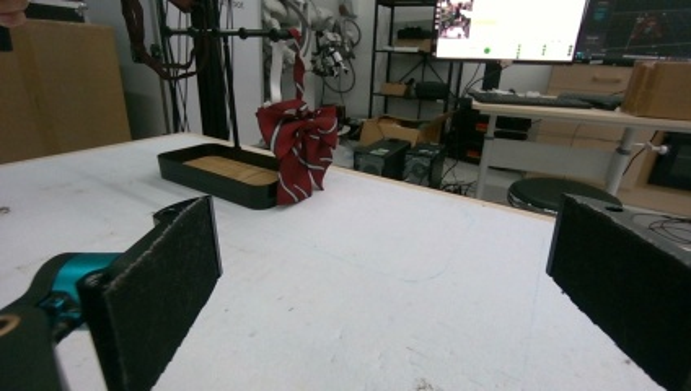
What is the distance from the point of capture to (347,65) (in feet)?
10.620

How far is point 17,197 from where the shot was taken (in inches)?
15.91

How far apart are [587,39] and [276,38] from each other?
1.640 m

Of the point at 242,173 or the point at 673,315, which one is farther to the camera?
the point at 242,173

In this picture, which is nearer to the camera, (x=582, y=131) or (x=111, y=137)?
(x=111, y=137)

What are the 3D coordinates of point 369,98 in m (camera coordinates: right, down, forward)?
(0.228, -0.936, 3.447)

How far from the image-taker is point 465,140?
2771mm

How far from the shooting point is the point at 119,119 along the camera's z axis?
187.5cm

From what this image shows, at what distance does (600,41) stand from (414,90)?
64.07 inches

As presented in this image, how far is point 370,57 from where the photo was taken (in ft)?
10.896

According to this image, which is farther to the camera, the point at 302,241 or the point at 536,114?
the point at 536,114

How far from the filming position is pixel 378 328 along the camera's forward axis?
23.6cm

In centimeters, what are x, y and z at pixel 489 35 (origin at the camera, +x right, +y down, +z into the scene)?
(63.0, -70.0, 154.3)

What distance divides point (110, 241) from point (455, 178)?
2384 millimetres

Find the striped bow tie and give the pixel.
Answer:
[297,147]

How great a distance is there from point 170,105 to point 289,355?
217.5 centimetres

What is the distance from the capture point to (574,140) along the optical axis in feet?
6.819

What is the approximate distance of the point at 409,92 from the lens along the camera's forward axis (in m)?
3.045
